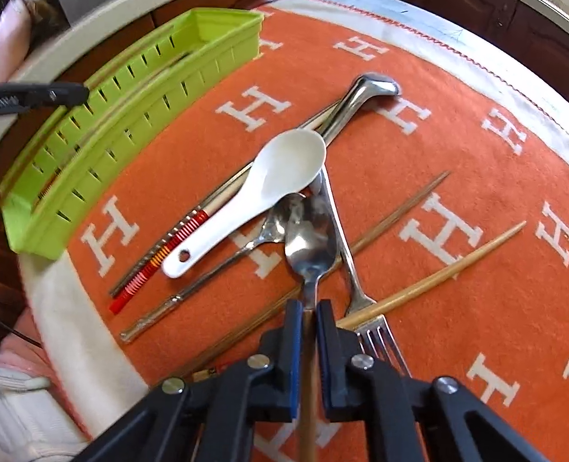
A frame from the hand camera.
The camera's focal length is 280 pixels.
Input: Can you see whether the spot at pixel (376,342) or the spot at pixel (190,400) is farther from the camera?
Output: the spot at pixel (376,342)
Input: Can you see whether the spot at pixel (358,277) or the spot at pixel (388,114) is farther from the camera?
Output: the spot at pixel (388,114)
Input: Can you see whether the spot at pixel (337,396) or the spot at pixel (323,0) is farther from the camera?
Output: the spot at pixel (323,0)
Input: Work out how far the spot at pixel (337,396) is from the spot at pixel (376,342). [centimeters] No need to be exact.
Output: around 8 centimetres
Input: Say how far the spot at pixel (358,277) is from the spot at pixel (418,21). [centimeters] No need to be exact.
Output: around 41 centimetres
